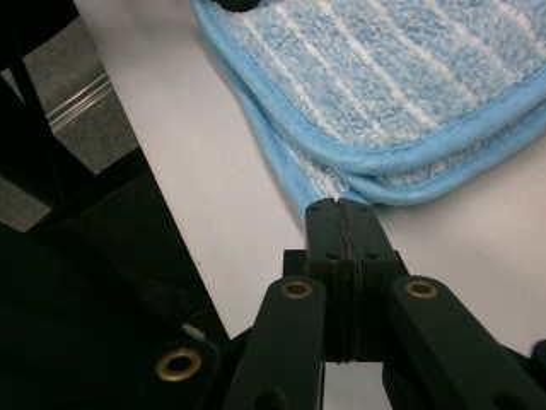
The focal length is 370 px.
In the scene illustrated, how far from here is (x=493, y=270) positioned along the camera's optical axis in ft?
0.367

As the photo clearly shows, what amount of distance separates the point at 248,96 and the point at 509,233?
4.40 inches

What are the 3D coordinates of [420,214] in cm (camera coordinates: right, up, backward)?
(5.2, -0.3, -12.6)

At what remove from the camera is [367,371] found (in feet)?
0.373

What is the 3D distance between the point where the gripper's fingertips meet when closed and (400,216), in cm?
3.2

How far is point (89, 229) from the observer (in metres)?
0.296

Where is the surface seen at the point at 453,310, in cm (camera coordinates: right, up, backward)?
(3.1, -1.8, -6.1)

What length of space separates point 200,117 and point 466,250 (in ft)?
0.422

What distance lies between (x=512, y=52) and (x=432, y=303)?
3.61 inches

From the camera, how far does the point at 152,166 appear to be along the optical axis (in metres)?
0.177

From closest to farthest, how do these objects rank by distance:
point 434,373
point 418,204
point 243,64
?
point 434,373
point 418,204
point 243,64

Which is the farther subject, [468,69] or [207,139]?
[207,139]

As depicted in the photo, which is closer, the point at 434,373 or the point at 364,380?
the point at 434,373

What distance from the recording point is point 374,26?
13.0cm

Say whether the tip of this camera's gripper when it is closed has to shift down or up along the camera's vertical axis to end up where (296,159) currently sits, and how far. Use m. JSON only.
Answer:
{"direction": "up", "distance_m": 0.023}

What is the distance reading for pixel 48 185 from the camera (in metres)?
0.446

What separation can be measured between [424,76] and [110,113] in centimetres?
117.6

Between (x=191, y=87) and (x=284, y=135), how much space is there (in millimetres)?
75

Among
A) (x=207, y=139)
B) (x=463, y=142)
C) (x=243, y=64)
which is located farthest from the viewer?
(x=207, y=139)

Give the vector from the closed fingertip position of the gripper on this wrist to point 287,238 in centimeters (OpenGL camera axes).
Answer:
(-1.3, -0.6, -2.9)

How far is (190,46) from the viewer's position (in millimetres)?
201

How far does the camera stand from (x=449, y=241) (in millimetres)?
120

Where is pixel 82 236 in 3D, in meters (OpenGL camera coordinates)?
(-0.144, -0.024, -0.295)

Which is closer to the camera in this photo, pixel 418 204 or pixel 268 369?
pixel 268 369

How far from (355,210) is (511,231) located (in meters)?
0.061

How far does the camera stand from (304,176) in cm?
13.1

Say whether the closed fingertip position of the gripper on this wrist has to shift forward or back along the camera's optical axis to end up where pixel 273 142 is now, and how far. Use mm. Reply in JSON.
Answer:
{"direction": "forward", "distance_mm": 33}
